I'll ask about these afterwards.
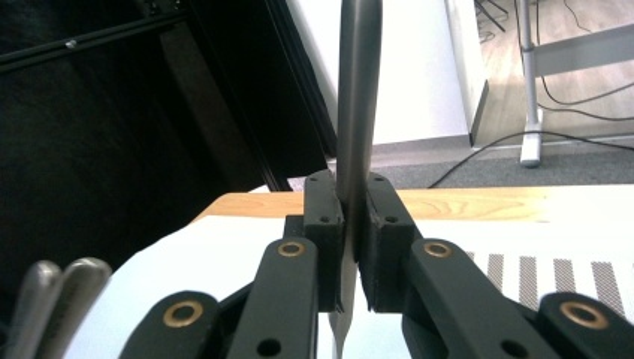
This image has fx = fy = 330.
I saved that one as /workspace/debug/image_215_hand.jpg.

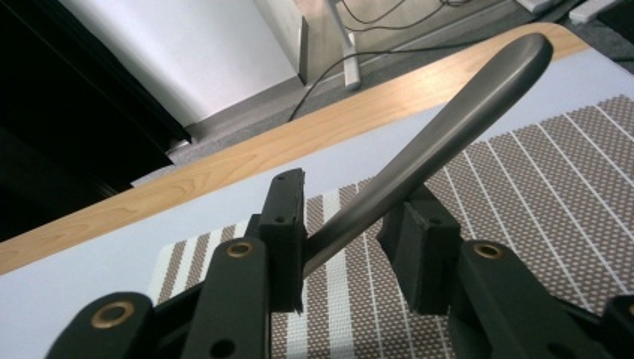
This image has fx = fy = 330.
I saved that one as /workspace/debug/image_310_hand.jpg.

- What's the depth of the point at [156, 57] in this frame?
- 63.5 in
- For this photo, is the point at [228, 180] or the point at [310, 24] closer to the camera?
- the point at [228, 180]
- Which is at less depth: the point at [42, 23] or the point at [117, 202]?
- the point at [117, 202]
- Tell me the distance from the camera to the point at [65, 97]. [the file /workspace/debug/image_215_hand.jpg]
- 41.7 in
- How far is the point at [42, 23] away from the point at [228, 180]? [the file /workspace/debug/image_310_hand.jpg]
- 63.9 in
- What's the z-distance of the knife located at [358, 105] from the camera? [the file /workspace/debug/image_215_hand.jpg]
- 3.1 in
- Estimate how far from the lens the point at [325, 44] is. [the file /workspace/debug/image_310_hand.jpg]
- 76.2 in
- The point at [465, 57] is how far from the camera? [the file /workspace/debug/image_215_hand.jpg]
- 66.8 in
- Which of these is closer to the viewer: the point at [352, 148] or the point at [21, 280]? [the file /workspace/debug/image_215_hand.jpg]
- the point at [352, 148]
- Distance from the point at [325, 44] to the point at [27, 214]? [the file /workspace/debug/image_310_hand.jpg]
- 64.8 in
